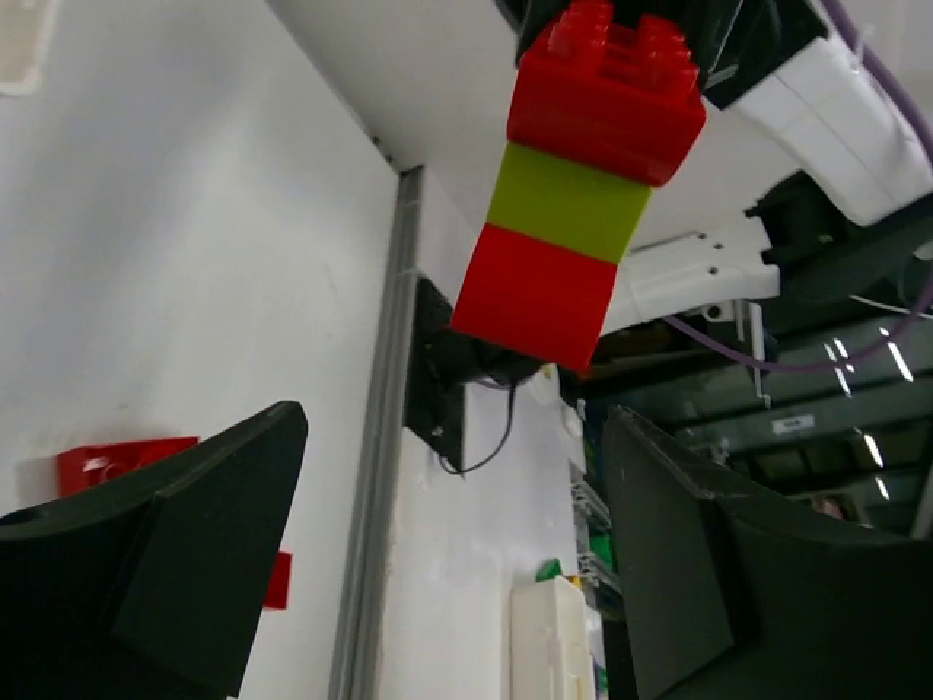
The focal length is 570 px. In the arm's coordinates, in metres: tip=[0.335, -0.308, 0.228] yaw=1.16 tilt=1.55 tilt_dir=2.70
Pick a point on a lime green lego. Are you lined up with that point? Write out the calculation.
Lime green lego: at (561, 203)
Spot straight below the gripper: (5, 548)
Gap right in the image: about -0.037 m (measured parallel to the ground, though from here the point appears right of the landing spot)
Gap up in the image: about 0.015 m
Image right, in the arm's axes = (cos(yaw), sin(yaw)) = (cos(1.16), sin(1.16)) = (0.399, 0.917)
Image up, in the arm's axes = (-sin(yaw), cos(yaw)) = (-0.917, 0.399)
Move = gap right * image right + gap up * image up = -0.037 * (0.399, 0.917) + 0.015 * (-0.917, 0.399) = (-0.029, -0.028) m
New position = tip + move = (0.335, -0.308) + (-0.029, -0.028) = (0.306, -0.336) m
Distance to move = sqrt((-0.029)^2 + (-0.028)^2) = 0.040 m
Lined up (within 0.02 m)? 0.040 >= 0.02, so no
